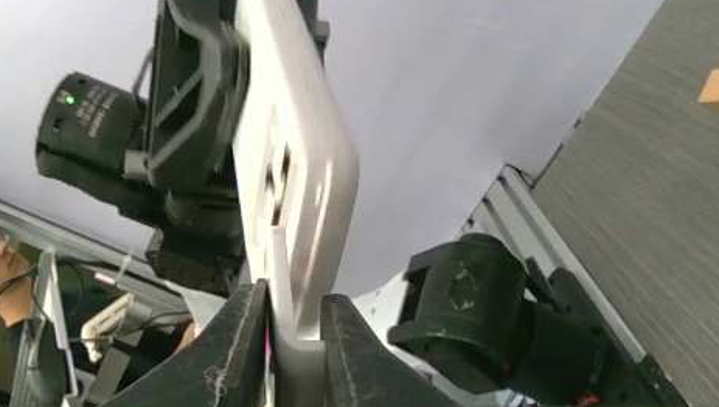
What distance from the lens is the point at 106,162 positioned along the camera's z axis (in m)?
0.344

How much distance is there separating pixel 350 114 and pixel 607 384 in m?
0.383

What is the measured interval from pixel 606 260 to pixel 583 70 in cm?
25.3

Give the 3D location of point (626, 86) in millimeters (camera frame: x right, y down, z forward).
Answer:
(229, -101, 604)

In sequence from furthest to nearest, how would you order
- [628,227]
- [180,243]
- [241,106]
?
[628,227] → [180,243] → [241,106]

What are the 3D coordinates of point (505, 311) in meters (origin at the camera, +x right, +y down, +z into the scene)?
(0.087, 0.066, 0.412)

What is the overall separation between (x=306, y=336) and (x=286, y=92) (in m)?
0.055

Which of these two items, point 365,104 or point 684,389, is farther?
point 365,104

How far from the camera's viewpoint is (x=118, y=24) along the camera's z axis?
0.652m

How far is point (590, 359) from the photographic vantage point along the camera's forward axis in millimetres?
447

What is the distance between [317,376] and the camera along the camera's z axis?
121 millimetres

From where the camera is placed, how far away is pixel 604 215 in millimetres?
549

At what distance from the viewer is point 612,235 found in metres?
0.530

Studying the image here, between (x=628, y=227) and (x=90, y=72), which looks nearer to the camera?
(x=628, y=227)

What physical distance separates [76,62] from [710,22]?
0.568 m

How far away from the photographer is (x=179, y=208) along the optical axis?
1.174 feet

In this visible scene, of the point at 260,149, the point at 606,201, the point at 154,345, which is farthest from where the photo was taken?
the point at 154,345

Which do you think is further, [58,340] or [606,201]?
[58,340]

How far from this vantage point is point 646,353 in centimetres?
44.1

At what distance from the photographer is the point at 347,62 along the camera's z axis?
688mm

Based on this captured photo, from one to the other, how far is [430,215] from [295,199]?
64.2cm

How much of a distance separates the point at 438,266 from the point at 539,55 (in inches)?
13.55

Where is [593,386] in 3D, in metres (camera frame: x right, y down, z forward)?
(0.152, 0.119, 0.446)
